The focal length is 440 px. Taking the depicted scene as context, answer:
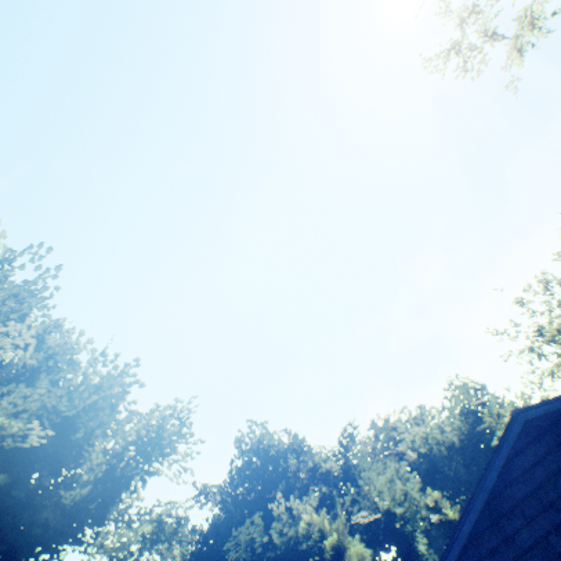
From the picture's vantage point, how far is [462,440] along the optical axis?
85.7m

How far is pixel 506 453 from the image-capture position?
350 inches

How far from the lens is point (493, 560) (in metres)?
8.75

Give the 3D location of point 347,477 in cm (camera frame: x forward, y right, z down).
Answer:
(5209, 697, 2215)

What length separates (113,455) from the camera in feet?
96.7

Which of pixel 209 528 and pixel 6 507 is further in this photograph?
pixel 209 528

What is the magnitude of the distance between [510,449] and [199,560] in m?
45.5

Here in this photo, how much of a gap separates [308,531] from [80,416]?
862 inches

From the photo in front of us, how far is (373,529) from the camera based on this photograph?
46.6 metres

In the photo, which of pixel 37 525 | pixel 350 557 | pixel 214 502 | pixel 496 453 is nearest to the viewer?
pixel 496 453

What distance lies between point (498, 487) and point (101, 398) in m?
28.0

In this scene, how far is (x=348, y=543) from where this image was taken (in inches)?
1412

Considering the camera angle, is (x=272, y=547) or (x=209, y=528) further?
(x=209, y=528)

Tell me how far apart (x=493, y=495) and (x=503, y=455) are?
2.94 ft

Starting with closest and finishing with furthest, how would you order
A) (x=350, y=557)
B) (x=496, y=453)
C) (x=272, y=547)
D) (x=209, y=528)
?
(x=496, y=453), (x=350, y=557), (x=272, y=547), (x=209, y=528)

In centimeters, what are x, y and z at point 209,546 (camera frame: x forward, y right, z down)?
(4714, -801, 2821)

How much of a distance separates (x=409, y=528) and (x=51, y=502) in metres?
35.4

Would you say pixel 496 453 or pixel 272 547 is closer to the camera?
pixel 496 453

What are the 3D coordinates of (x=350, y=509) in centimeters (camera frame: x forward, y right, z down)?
(4698, 654, 2315)

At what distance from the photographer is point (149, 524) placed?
28854mm

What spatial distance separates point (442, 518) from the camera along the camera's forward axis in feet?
213

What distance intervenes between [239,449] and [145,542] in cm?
2344

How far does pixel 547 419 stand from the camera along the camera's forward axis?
930 centimetres
